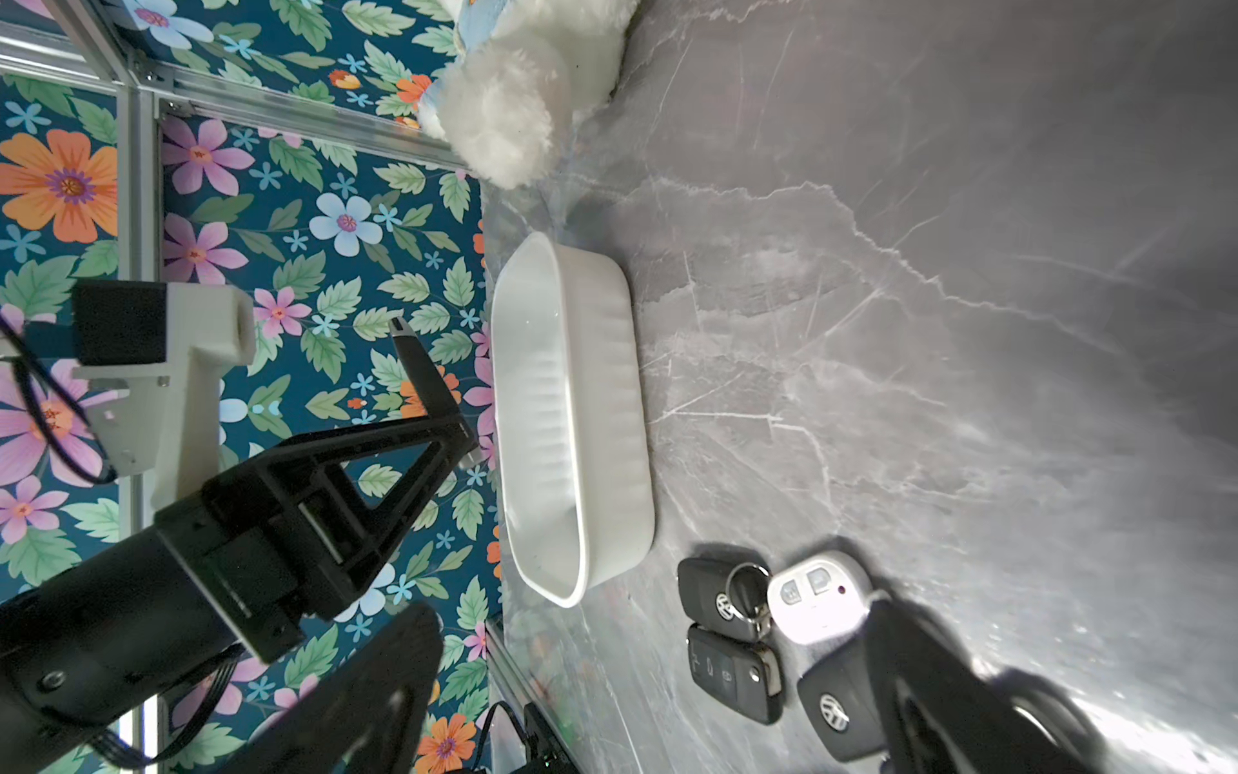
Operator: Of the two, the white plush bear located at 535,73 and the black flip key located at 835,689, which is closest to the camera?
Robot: The black flip key is closest.
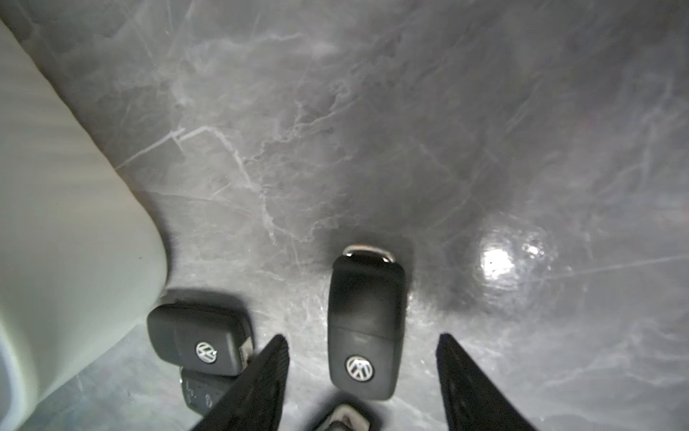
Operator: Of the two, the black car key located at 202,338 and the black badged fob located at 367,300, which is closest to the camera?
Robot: The black badged fob is closest.
